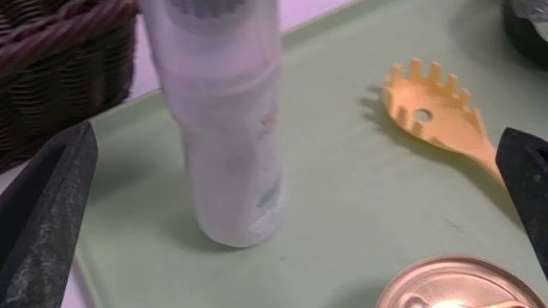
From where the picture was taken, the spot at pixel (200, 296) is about 9.5 inches away.
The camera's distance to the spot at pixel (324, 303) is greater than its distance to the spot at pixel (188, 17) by 3.8 inches.
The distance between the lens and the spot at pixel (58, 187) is 3.8 inches.
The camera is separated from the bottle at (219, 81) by 6.2 inches.
